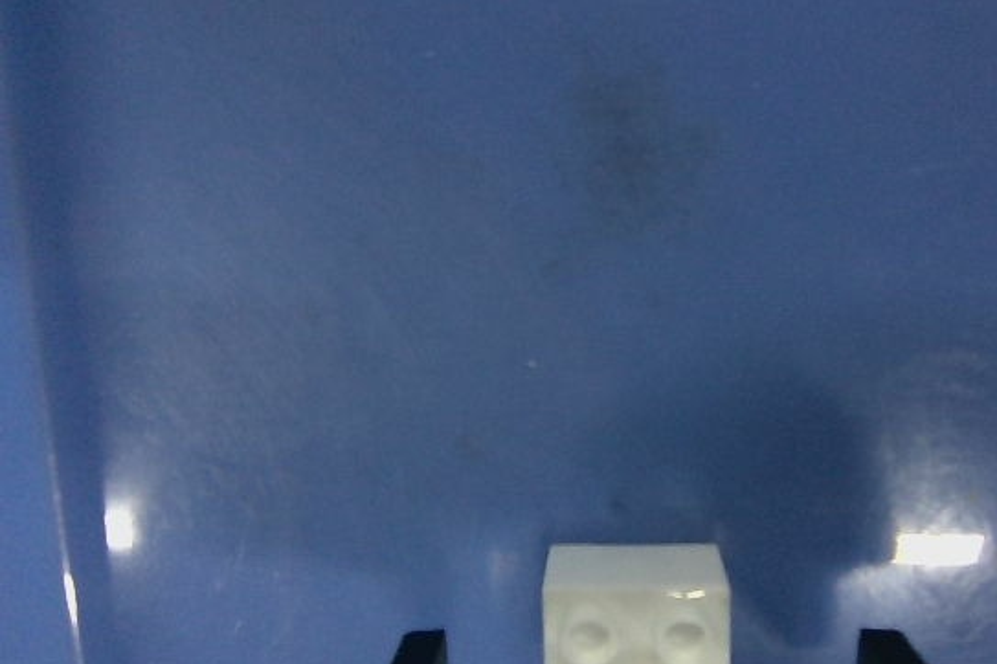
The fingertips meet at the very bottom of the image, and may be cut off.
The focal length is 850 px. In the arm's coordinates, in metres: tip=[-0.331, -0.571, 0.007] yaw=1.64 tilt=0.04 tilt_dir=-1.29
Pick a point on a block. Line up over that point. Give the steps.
Block: pixel (638, 652)
Where the gripper would land: (658, 657)
Gap right in the image ≈ -0.005 m
Gap up in the image ≈ 0.004 m
Image right, in the arm's axes = (cos(yaw), sin(yaw)) = (cos(1.64), sin(1.64)) = (-0.069, 0.998)
Image up, in the arm's axes = (-sin(yaw), cos(yaw)) = (-0.998, -0.069)
Move = gap right × image right + gap up × image up = -0.005 × (-0.069, 0.998) + 0.004 × (-0.998, -0.069) = (-0.004, -0.005) m
Target = tip + move = (-0.331, -0.571) + (-0.004, -0.005) = (-0.335, -0.576) m
Length of the move = √((-0.004)² + (-0.005)²) = 0.006 m
Lined up to begin with (within 0.02 m)? 0.006 < 0.02, so yes
